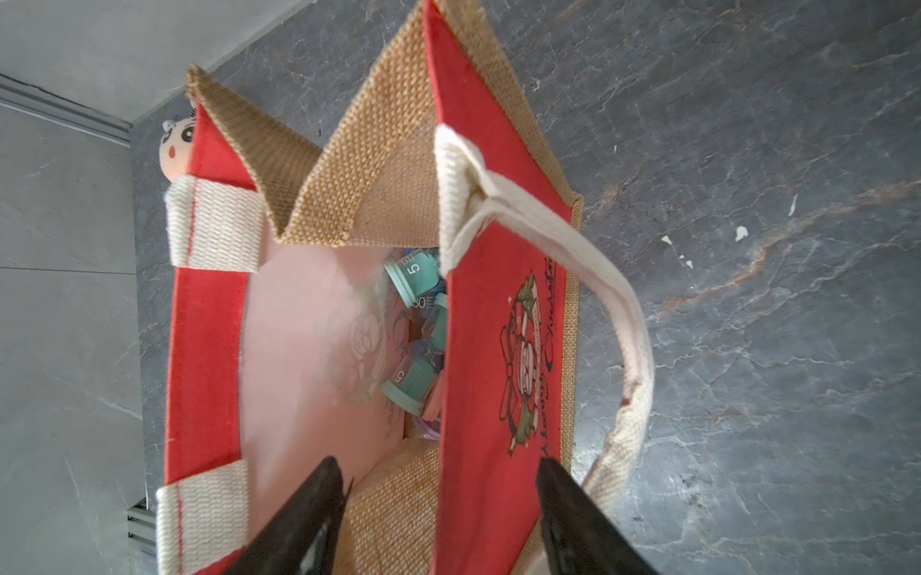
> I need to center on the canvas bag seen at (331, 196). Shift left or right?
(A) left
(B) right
A
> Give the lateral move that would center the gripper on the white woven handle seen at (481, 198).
Right by 8 mm
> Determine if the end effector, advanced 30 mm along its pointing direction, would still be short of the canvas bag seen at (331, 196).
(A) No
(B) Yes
B
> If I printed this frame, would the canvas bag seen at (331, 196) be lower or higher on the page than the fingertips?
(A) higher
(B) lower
A
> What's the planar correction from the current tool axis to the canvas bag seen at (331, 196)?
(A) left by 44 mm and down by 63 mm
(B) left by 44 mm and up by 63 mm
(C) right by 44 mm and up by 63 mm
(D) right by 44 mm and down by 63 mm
B
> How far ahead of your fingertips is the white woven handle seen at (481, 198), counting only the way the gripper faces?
17 mm
